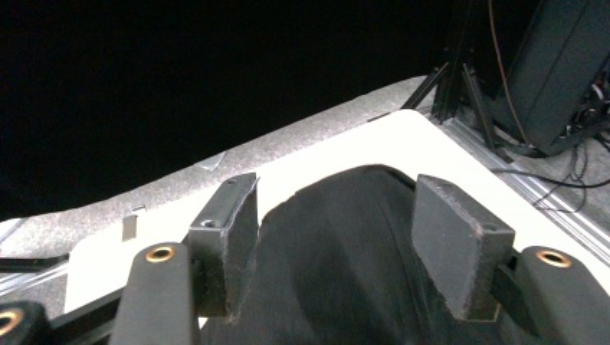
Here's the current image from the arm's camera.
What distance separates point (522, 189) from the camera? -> Roughly 46.8 inches.
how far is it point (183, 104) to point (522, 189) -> It's about 50.7 inches.
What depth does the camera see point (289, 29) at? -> I'd estimate 40.5 inches.
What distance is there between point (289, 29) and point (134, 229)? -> Approximately 32.2 inches.
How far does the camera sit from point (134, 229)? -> About 18.4 inches from the camera.
